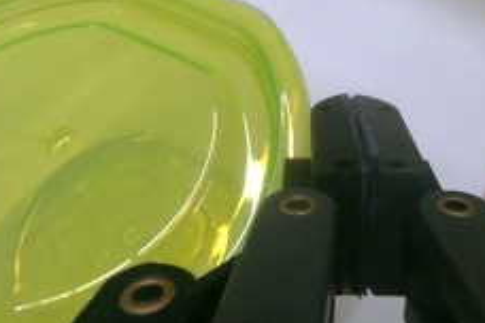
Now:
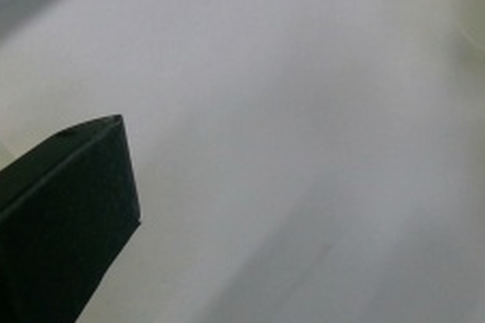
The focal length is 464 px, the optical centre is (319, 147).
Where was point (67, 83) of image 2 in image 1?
out of view
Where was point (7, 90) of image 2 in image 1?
out of view
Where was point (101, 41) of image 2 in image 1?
out of view
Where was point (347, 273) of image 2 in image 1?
out of view
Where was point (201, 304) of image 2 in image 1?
out of view
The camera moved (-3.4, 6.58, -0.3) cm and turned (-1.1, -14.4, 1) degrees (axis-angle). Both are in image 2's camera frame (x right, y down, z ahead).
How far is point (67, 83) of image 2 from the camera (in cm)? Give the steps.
Same point in image 1: out of view, so can't triangulate
Depth by eye ≈ 17.4 cm
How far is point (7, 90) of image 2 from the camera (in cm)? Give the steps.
Same point in image 1: out of view, so can't triangulate
Depth by eye ≈ 17.6 cm
